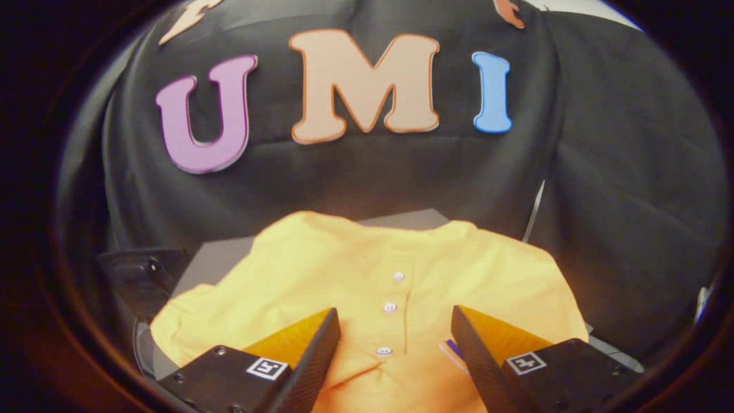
The estimated depth of point x=282, y=184 from the camera is 501 mm.
The Euclidean distance from point x=512, y=167 to point x=456, y=129 measures 244 mm.
Looking through the camera, point x=306, y=368 is about 73 mm away.
In this photo, of point x=512, y=167 and point x=456, y=129, the more distant one is point x=512, y=167.
Measured from the camera, point x=329, y=138 is 457 mm away.
